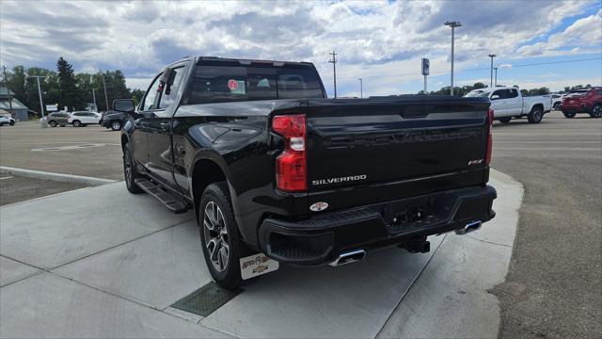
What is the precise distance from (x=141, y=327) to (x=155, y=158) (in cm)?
259

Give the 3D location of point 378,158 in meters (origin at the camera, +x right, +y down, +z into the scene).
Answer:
(0.51, -0.07, 2.70)

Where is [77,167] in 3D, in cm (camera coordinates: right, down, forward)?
(-565, -6, 1029)

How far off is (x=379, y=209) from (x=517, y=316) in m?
1.30

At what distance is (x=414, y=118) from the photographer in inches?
112

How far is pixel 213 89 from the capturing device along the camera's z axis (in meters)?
4.31

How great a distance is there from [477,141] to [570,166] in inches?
270

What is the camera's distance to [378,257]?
3969mm

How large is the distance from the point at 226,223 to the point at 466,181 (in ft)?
6.28

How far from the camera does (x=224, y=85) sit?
437 cm

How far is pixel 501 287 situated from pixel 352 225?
5.55 feet

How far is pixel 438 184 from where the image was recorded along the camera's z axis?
307 centimetres

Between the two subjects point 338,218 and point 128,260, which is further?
point 128,260

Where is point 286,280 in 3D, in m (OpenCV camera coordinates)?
(-0.13, 0.95, 3.50)

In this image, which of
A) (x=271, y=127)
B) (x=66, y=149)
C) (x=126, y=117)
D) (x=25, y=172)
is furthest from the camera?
(x=66, y=149)

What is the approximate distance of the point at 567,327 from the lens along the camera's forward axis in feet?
9.09

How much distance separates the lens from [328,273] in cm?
362

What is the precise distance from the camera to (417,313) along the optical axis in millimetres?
2973

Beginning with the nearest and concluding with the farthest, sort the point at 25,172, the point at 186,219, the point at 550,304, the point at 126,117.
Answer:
the point at 550,304 → the point at 186,219 → the point at 126,117 → the point at 25,172

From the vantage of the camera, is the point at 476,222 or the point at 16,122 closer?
the point at 476,222

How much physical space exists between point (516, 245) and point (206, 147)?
329cm

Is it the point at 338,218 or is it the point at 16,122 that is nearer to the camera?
the point at 338,218

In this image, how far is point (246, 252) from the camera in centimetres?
305
